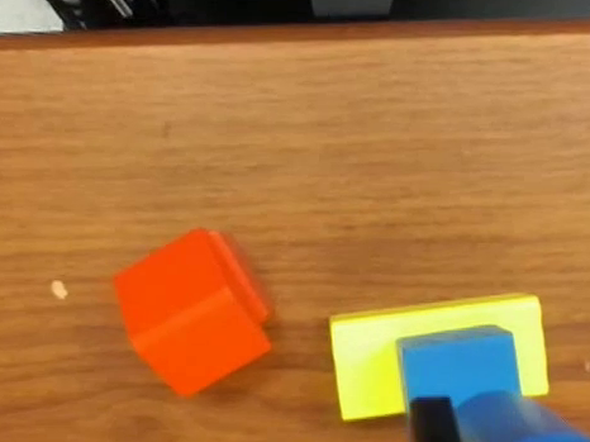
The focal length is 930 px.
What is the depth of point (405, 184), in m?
0.30
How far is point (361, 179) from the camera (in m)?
0.30
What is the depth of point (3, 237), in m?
0.29
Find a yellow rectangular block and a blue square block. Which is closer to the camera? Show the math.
Yellow rectangular block: pixel (369, 332), depth ≈ 27.2 cm
Blue square block: pixel (458, 364), depth ≈ 24.5 cm
Compare the depths: 24.5 < 27.2
Answer: blue square block
